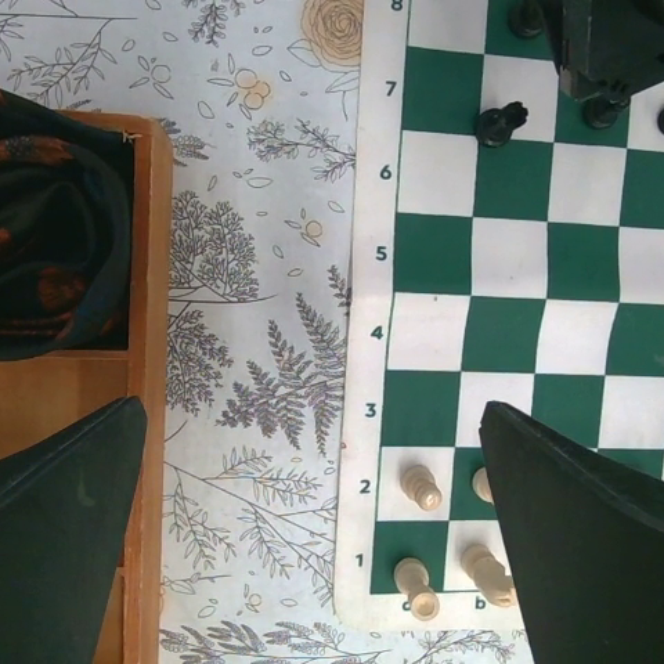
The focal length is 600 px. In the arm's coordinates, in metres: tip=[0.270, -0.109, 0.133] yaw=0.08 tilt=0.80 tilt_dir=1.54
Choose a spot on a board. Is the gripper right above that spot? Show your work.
Board: at (641, 282)
Where the gripper would land: (286, 357)
Error right in the image ≈ 0.173 m
Error up in the image ≈ 0.035 m
Image right, in the arm's axes = (cos(yaw), sin(yaw)) = (cos(0.08), sin(0.08)) = (0.997, 0.080)
Image up, in the arm's axes = (-sin(yaw), cos(yaw)) = (-0.080, 0.997)
Move = error right × image right + error up × image up = 0.173 × (0.997, 0.080) + 0.035 × (-0.080, 0.997) = (0.170, 0.049) m
Target = tip + move = (0.270, -0.109) + (0.170, 0.049) = (0.440, -0.060) m
Distance to move = √(0.170² + 0.049²) = 0.177 m
Lined up (within 0.02 m)? 0.177 ≥ 0.02, so no
